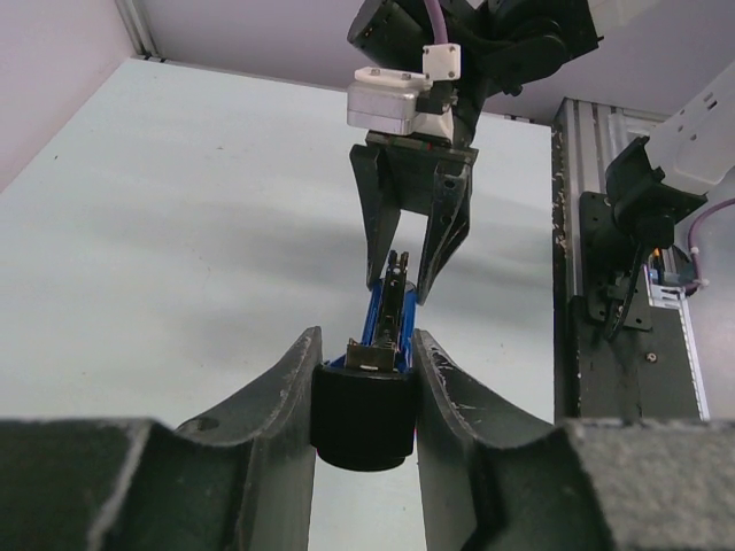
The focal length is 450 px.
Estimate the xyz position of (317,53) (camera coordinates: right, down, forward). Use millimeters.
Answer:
(-89, -371, 732)

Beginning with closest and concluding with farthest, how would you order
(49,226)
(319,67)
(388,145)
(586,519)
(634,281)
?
(586,519)
(388,145)
(634,281)
(49,226)
(319,67)

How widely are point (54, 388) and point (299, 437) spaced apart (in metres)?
0.46

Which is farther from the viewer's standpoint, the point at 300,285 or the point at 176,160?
the point at 176,160

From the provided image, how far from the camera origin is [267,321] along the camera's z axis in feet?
1.59

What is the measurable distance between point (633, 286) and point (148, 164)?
628 millimetres

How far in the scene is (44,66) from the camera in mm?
601

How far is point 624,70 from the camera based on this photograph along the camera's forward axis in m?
0.66

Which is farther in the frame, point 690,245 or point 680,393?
point 690,245

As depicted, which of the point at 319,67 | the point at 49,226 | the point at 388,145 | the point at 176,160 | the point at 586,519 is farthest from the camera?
the point at 319,67

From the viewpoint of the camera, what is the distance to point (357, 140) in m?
0.65

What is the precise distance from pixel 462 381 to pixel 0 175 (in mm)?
691

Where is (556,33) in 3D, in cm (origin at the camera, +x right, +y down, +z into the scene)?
(12.5, -16.5, 30.0)

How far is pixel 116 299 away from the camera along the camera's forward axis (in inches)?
19.34

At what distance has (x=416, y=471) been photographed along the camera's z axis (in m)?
0.07

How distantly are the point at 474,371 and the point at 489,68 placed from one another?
287mm

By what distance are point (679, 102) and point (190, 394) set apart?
796mm

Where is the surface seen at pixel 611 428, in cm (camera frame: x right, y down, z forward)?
(2.0, 1.2, 3.7)

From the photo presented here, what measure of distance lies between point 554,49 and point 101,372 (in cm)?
48.5

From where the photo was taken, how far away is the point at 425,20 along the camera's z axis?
31.3 cm

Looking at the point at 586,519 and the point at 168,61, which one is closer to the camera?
the point at 586,519

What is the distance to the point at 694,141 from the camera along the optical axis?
390 mm

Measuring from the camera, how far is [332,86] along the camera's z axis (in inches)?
30.52
